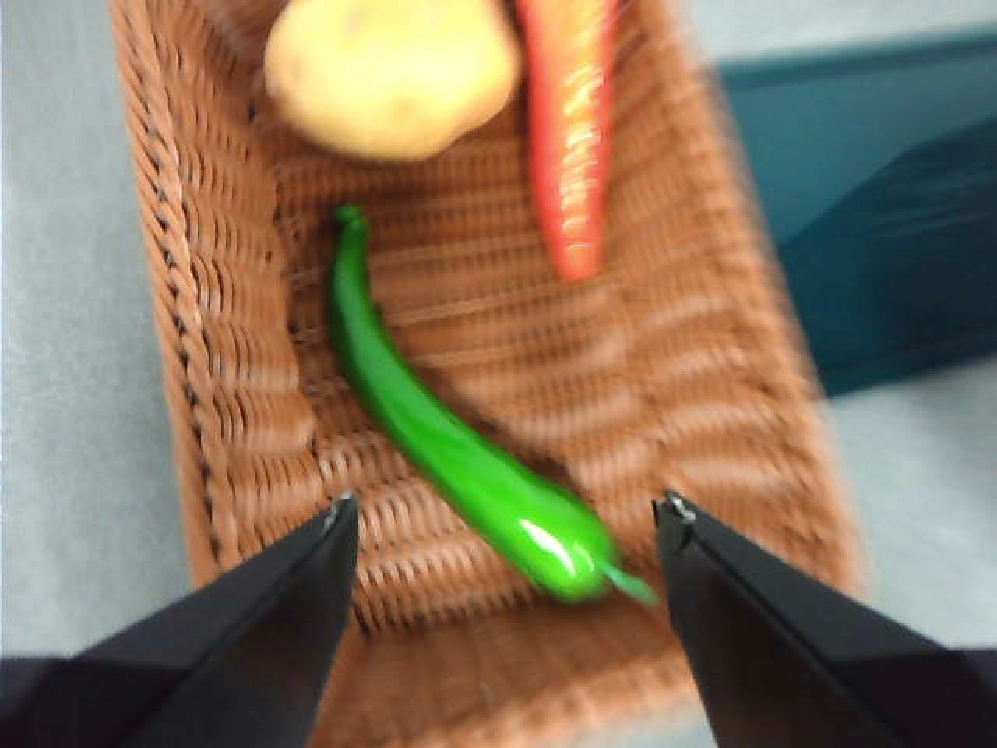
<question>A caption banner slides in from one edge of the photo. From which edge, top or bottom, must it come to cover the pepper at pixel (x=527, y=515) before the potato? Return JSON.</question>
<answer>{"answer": "bottom"}</answer>
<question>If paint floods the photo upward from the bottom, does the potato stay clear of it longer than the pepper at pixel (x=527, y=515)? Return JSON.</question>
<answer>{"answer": "yes"}</answer>
